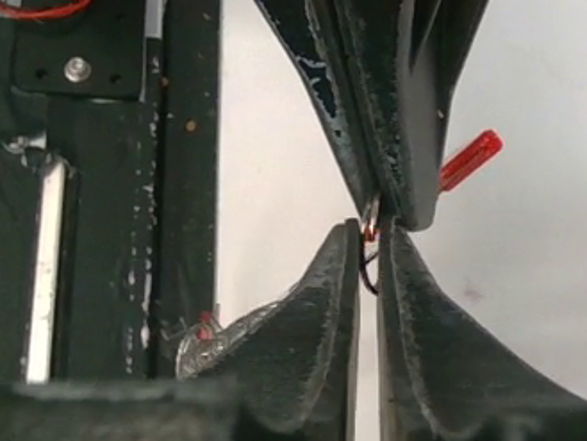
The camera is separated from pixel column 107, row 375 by 17 inches.
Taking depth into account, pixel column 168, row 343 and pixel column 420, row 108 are 13 inches apart.
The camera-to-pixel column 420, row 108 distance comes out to 5 inches.
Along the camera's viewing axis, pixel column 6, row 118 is 17 inches out.
